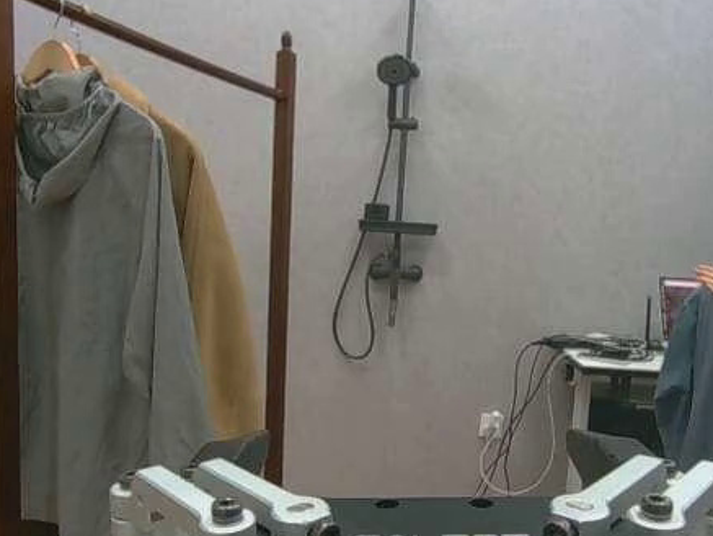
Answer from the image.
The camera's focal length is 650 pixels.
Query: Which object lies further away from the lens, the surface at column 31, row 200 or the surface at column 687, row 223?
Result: the surface at column 687, row 223
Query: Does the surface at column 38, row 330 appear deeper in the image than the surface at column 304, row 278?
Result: no
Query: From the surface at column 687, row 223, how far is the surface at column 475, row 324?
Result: about 2.7 feet
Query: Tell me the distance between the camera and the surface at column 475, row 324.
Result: about 7.6 feet
